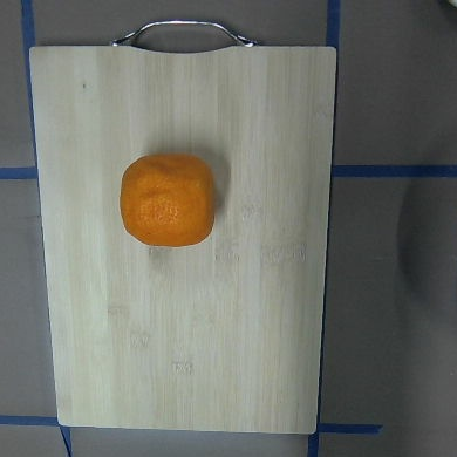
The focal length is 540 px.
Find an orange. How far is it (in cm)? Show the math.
Pixel: (168, 198)
Endpoints: (120, 200), (213, 200)
Size in pixels = 213 − 120 = 93 px
True size ≈ 6.9 cm
Distance from the camera = focal length × true size ÷ size in pixels = 540 × 6.9 ÷ 93 = 40.1 cm
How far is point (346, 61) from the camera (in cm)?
42.6
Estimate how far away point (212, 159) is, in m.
0.45
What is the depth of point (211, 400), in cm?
49.9
